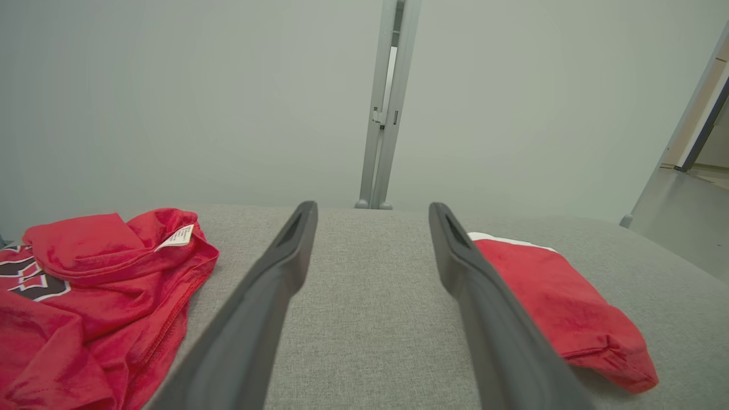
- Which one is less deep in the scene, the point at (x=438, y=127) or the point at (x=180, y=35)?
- The point at (x=180, y=35).
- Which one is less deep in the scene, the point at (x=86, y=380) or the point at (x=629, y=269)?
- The point at (x=86, y=380).
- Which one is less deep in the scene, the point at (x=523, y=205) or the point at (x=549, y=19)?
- The point at (x=549, y=19).
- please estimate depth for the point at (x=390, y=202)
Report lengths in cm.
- 81.6 centimeters.
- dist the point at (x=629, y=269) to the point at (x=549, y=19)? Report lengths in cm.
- 60.3 centimeters.
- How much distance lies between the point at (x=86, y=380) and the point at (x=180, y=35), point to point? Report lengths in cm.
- 64.8 centimeters.
